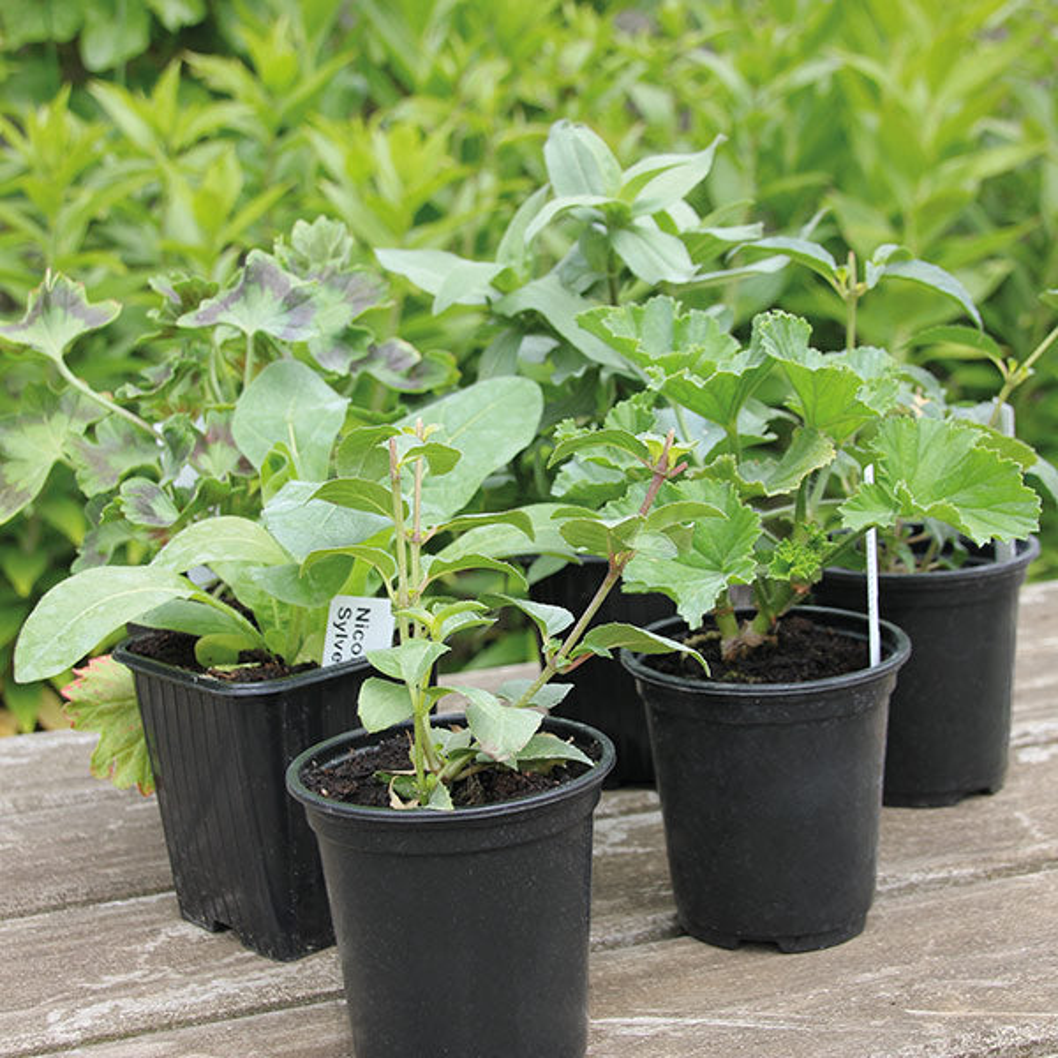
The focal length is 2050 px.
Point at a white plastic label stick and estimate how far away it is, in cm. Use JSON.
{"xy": [873, 584], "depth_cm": 75.5}
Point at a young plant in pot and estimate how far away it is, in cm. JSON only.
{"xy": [776, 542], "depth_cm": 76.8}
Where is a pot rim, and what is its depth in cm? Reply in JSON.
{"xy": [462, 812], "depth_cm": 62.9}
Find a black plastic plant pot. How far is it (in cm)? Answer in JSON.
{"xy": [771, 794], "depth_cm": 72.4}
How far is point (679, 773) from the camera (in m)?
0.739
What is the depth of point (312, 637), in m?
0.769
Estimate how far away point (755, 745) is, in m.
0.721
